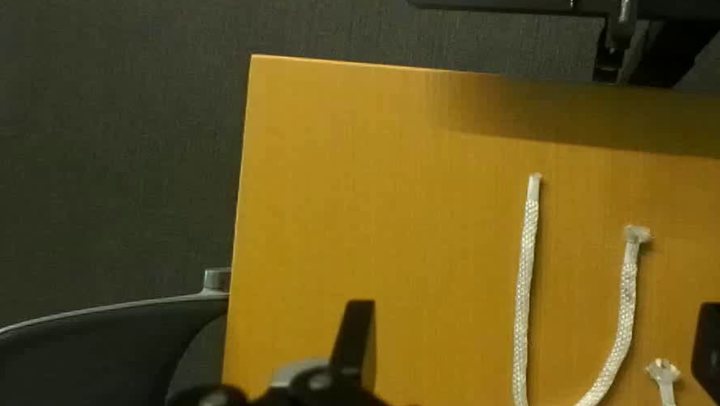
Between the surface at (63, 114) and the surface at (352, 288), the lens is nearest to the surface at (352, 288).
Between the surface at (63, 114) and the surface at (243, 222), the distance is 1474 mm.
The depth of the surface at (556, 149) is 577 mm.
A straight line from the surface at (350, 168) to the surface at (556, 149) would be 215 mm long.
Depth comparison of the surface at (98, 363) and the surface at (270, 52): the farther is the surface at (270, 52).
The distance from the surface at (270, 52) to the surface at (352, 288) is 1188 mm.
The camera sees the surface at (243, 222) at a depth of 688 mm.
